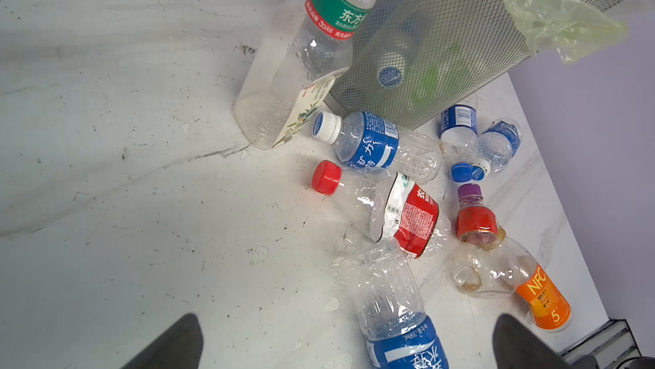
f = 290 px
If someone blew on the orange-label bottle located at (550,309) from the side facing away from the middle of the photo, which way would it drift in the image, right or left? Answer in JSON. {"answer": "left"}
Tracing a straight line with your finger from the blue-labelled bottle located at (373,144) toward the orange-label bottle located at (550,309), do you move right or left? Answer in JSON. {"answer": "right"}
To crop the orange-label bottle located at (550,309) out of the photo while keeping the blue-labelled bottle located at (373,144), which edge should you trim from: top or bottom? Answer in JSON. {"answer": "bottom"}
